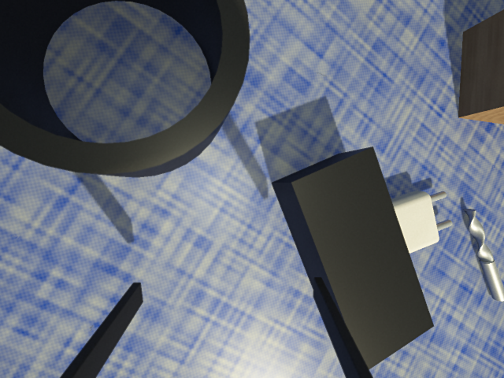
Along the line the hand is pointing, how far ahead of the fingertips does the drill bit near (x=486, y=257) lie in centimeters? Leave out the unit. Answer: 6.0
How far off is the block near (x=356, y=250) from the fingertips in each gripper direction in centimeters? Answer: right 6.1 / up 1.0 / forward 1.5
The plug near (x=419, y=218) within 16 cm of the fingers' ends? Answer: Yes.
